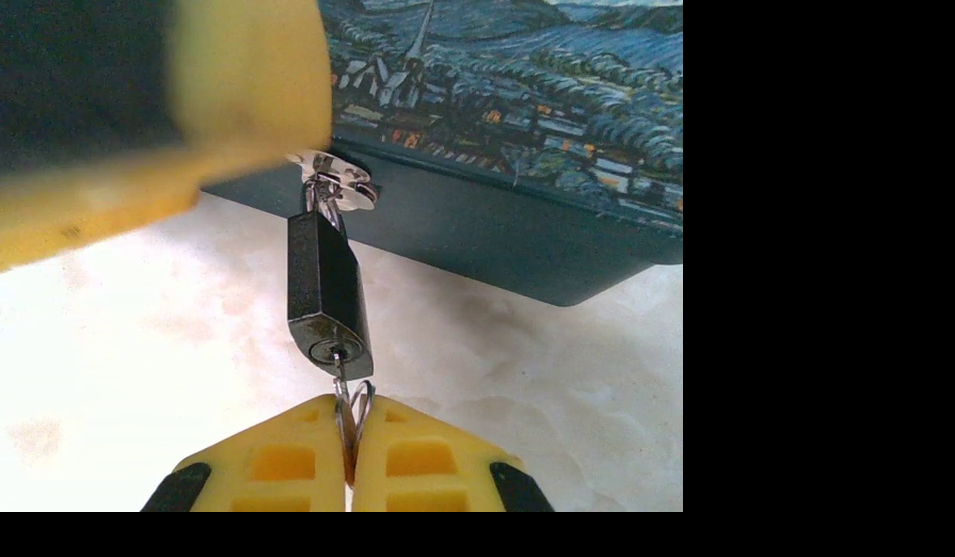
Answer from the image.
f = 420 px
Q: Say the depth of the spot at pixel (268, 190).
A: ~14.7 cm
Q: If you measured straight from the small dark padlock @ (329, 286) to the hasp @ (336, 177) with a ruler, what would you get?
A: ~3.2 cm
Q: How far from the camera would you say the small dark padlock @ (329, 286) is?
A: ~8.2 cm
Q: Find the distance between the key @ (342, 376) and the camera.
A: ~8.5 cm
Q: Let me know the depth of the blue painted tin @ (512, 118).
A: ~8.6 cm
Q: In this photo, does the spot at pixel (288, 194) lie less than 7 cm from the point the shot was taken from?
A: No
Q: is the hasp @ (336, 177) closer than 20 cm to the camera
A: Yes
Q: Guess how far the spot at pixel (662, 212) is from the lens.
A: ~7.8 cm
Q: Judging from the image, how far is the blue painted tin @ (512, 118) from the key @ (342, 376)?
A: ~6.3 cm
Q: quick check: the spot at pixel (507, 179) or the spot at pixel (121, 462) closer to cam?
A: The spot at pixel (507, 179)
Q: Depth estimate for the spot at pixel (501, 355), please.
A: ~14.3 cm
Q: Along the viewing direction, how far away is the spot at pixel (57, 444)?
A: ~15.5 cm
